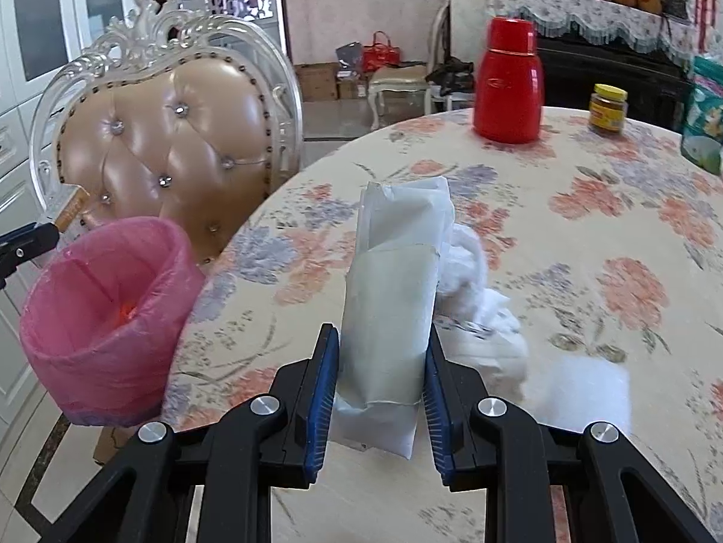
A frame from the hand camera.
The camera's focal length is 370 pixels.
One person says the long white paper-and-plastic packet located at (405, 221) is left of the yellow-lidded jar located at (609, 102) in the camera view; another says right. Which word did the mistaken person use: left or right? Answer: right
Suppose the long white paper-and-plastic packet located at (405, 221) stays put and the yellow-lidded jar located at (609, 102) gets nudged away from it. Seen from the camera, does the yellow-lidded jar located at (609, 102) slide left or right? Answer: right
